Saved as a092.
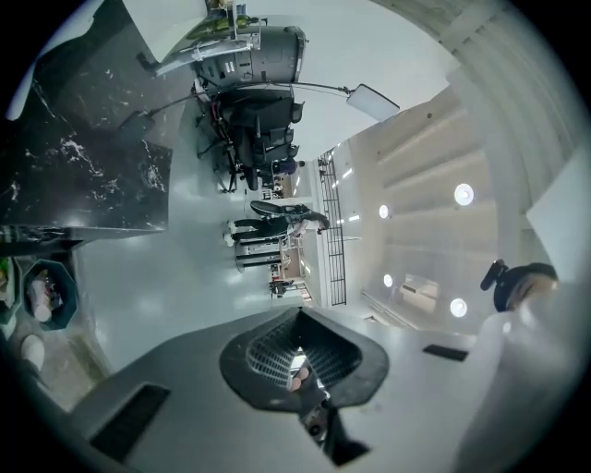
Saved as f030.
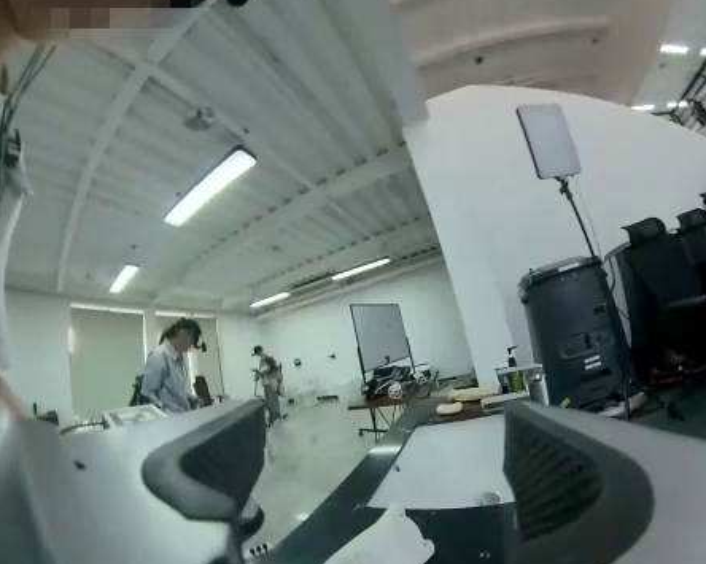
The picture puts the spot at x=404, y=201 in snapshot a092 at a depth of 17.6 ft.
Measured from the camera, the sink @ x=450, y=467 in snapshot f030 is 1.4 ft away.
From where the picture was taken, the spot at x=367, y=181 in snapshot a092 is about 21.6 ft away.
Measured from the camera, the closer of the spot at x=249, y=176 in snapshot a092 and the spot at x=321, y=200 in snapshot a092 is the spot at x=249, y=176 in snapshot a092.
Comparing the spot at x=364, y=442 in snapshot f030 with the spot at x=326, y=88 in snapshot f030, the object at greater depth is the spot at x=364, y=442 in snapshot f030.
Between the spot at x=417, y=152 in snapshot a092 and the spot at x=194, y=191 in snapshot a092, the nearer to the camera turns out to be the spot at x=194, y=191 in snapshot a092.
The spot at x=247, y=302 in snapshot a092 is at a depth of 8.1 ft.
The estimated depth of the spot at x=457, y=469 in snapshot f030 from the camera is 1.3 ft.
